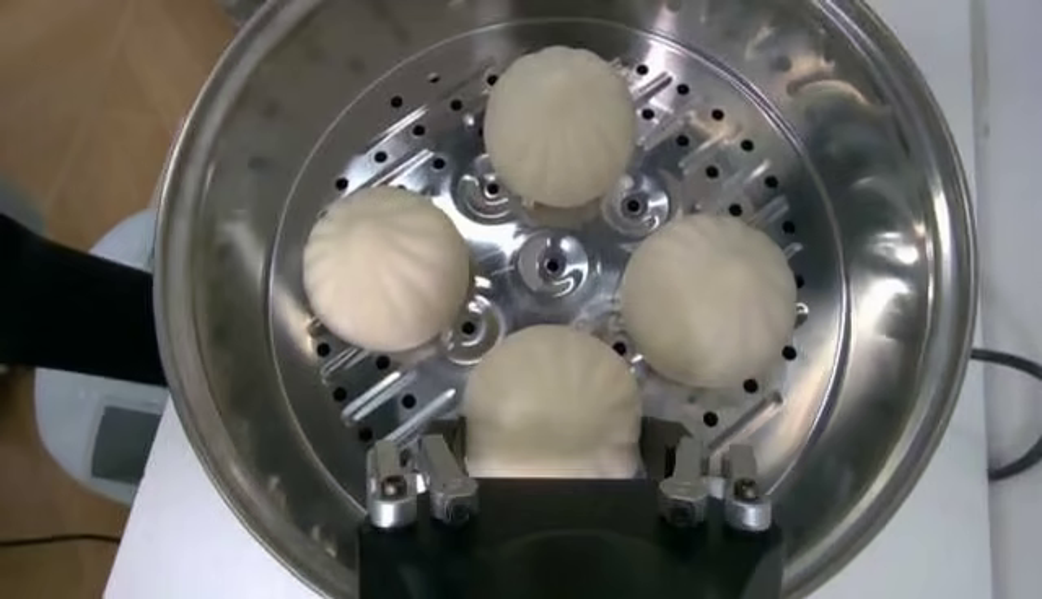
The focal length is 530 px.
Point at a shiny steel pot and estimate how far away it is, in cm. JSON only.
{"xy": [798, 140], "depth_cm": 25.8}
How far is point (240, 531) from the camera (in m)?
0.381
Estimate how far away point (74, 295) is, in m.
0.704
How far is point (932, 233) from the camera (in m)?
0.184
